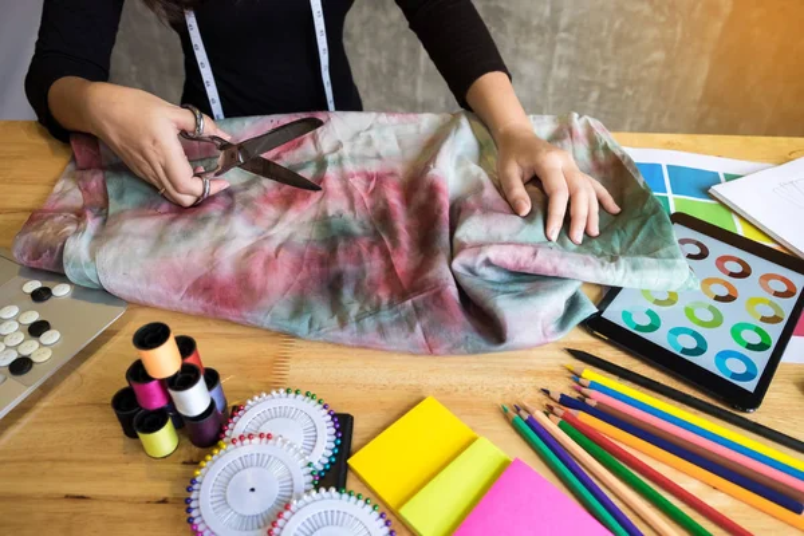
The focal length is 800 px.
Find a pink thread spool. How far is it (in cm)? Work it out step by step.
Position in the image: (146, 387)
Endpoints: (130, 366), (162, 406)
Span in pixels = √((162 - 130)² + (406 - 366)²) = 51 px
Real span ≈ 3.8 cm
Depth = focal length · real span / span in pixels = 800 · 3.8 / 51 = 59.6 cm
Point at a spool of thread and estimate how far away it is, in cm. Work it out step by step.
Position in the image: (157, 350)
Endpoints: (146, 324), (168, 377)
Span in pixels = √((168 - 146)² + (377 - 324)²) = 57 px
Real span ≈ 4.0 cm
Depth = focal length · real span / span in pixels = 800 · 4.0 / 57 = 56.1 cm
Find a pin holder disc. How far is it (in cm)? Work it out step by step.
Position in the image: (291, 424)
Endpoints: (239, 408), (339, 440)
Span in pixels = √((339 - 239)² + (440 - 408)²) = 105 px
Real span ≈ 8.3 cm
Depth = focal length · real span / span in pixels = 800 · 8.3 / 105 = 63.2 cm
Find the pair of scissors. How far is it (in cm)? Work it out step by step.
Position in the image: (253, 157)
Endpoints: (196, 173), (322, 123)
Span in pixels = √((322 - 196)² + (173 - 123)²) = 136 px
Real span ≈ 14.2 cm
Depth = focal length · real span / span in pixels = 800 · 14.2 / 136 = 83.5 cm
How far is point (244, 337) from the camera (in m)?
0.726
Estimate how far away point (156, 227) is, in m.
0.778
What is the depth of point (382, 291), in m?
0.721
